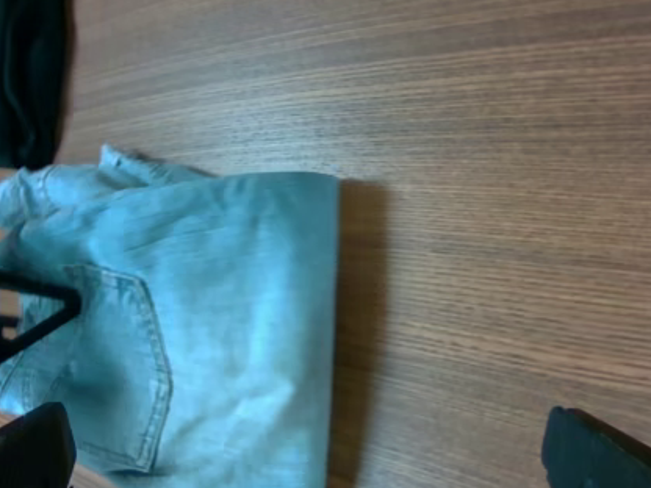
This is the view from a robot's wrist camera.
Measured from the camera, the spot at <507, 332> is 24.2 cm away.
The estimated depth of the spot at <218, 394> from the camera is 29.0 cm.
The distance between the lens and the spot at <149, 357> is 31.3 cm.
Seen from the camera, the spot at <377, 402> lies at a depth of 27.5 cm.
